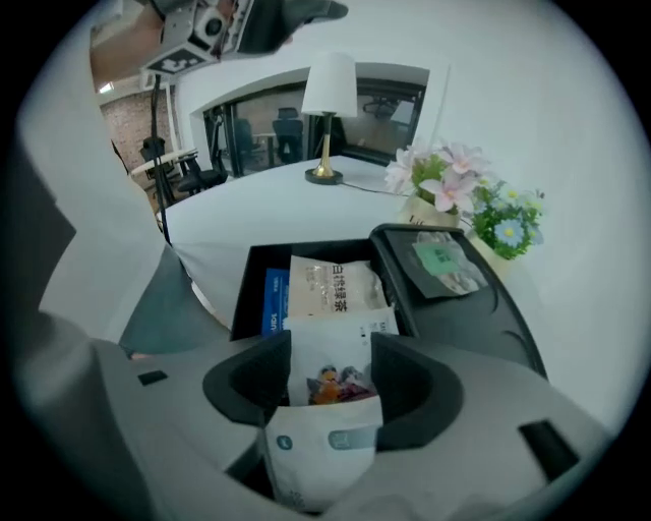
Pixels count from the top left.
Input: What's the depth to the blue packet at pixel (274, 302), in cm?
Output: about 13.6 cm
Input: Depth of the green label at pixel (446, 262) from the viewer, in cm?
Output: about 12.5 cm
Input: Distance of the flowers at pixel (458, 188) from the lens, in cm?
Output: about 15.8 cm
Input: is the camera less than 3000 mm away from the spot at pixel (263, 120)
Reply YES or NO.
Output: YES
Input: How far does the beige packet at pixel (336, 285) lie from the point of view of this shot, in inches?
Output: about 5.7 in
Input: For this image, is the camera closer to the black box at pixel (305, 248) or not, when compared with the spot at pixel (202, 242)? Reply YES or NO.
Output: YES
